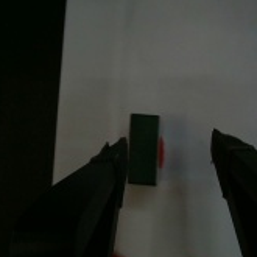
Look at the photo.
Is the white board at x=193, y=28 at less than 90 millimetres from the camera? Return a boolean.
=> false
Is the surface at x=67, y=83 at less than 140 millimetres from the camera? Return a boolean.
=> false
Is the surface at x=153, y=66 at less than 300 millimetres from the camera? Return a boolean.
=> true
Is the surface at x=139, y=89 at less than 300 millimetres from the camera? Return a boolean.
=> true
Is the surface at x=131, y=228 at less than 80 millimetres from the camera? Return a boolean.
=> false
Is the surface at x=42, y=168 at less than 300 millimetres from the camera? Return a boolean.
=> true
